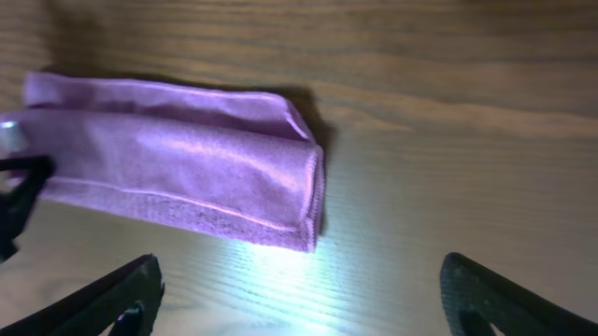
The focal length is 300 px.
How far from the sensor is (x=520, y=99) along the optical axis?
190 mm

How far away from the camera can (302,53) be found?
0.721 feet

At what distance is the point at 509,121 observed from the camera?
0.194 meters

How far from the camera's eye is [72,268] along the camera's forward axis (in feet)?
1.078

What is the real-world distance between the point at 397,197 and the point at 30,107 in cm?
34.9

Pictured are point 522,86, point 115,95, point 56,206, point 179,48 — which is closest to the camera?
point 522,86

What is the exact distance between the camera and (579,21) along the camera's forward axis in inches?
6.90

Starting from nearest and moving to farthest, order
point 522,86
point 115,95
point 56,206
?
1. point 522,86
2. point 115,95
3. point 56,206

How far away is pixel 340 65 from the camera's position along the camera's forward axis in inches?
8.44

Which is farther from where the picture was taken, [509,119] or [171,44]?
[171,44]

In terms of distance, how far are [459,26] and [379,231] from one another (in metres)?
0.150

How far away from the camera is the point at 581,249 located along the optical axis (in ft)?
0.647

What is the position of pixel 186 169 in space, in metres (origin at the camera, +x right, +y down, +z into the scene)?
(-0.094, 0.002, 0.261)

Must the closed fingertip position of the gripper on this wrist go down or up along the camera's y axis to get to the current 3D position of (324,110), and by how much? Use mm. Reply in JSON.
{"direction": "up", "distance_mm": 76}

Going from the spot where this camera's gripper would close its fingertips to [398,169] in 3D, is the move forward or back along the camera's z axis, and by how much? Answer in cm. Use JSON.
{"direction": "forward", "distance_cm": 12.3}

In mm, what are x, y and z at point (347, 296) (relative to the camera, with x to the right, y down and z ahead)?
(42, 106, 248)

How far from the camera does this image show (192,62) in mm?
243

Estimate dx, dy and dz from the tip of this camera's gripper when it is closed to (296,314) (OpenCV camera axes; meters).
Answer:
(0.001, 0.094, 0.169)

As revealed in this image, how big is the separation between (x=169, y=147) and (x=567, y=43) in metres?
0.286

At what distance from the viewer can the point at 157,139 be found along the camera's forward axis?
25.7 centimetres

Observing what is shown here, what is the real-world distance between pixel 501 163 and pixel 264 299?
0.705ft

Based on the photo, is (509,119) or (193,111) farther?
(193,111)

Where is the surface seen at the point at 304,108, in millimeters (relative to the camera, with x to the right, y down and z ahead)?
(6, -43, 227)

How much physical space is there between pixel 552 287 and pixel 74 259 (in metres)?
0.433

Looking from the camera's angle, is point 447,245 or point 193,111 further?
point 193,111

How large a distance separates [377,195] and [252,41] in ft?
0.488

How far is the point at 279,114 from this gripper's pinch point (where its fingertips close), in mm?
153
